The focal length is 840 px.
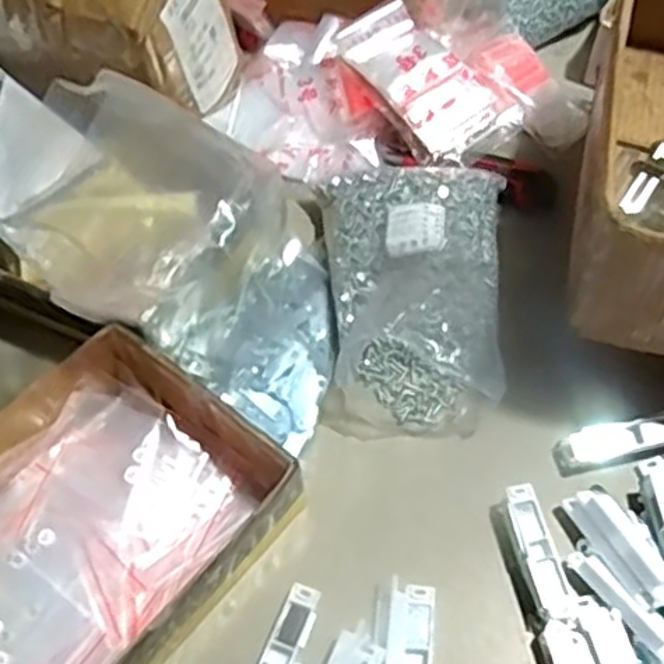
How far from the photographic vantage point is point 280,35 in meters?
0.817

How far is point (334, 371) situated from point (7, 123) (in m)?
0.309

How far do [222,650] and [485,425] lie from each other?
244mm

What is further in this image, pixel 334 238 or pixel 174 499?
pixel 334 238

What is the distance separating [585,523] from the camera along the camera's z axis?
560 millimetres

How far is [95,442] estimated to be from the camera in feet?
1.970

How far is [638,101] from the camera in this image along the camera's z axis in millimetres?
677

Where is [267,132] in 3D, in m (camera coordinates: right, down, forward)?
(-0.054, -0.173, 0.752)

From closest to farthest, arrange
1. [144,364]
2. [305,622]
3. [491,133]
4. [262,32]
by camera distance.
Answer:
[305,622], [144,364], [491,133], [262,32]

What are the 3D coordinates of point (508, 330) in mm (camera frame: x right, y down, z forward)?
(159, 0, 742)

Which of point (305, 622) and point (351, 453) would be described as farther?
point (351, 453)

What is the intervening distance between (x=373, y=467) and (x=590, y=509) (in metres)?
0.159

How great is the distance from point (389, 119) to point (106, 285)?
298 mm

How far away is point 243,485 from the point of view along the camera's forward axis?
23.20 inches

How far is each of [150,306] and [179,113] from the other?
13.2cm

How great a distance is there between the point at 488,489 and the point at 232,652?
0.687 ft

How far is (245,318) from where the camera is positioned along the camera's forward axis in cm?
65.2

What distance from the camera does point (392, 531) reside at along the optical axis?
23.16 inches

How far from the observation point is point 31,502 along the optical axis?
22.74 inches

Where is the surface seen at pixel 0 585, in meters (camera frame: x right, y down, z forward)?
(-0.211, 0.164, 0.547)

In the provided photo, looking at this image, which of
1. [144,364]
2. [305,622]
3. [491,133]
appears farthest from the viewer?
[491,133]

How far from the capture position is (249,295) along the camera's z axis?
0.657 m
